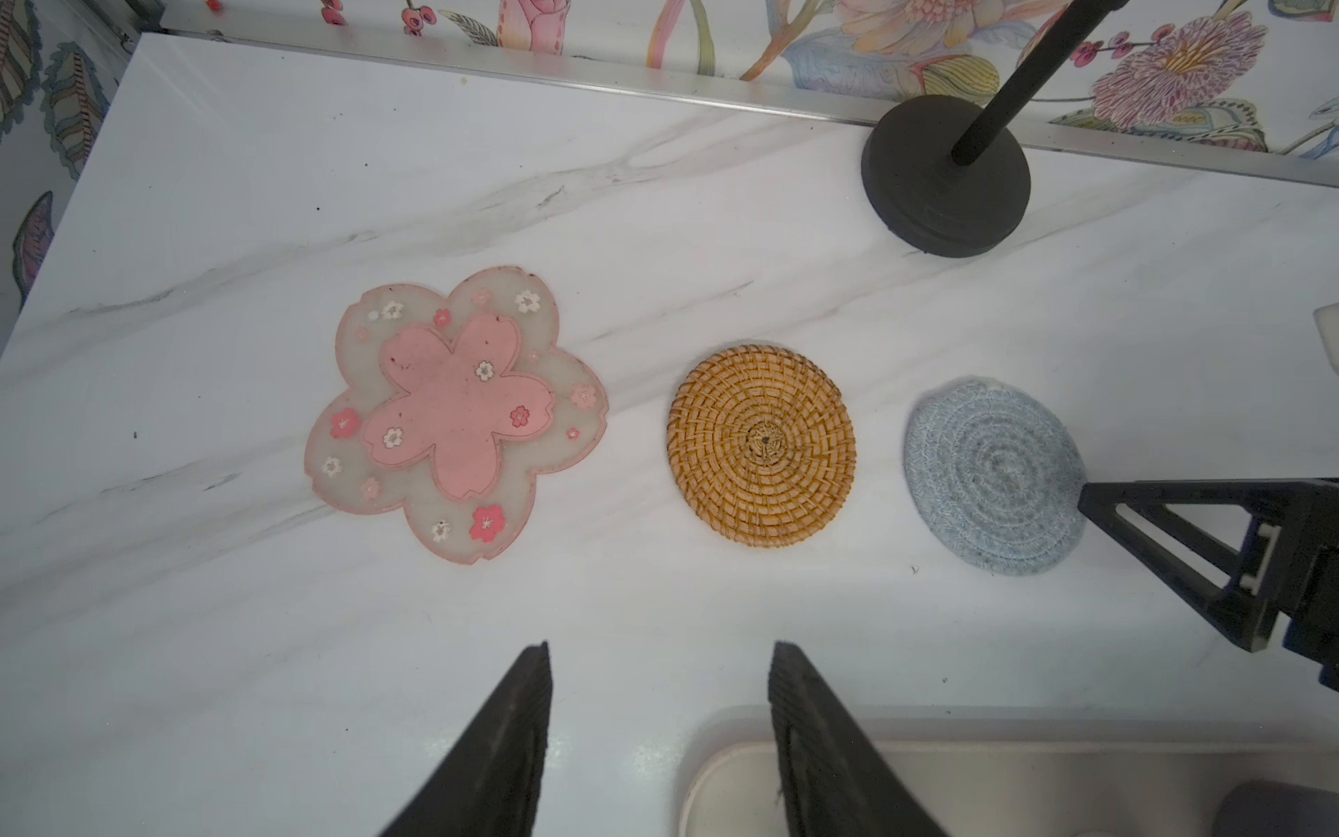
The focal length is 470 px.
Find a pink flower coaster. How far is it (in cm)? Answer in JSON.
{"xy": [467, 408], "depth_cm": 25.6}
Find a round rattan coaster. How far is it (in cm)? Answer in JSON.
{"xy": [760, 425], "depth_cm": 26.5}
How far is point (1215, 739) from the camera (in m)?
0.250
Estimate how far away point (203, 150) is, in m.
0.283
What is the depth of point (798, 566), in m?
0.253
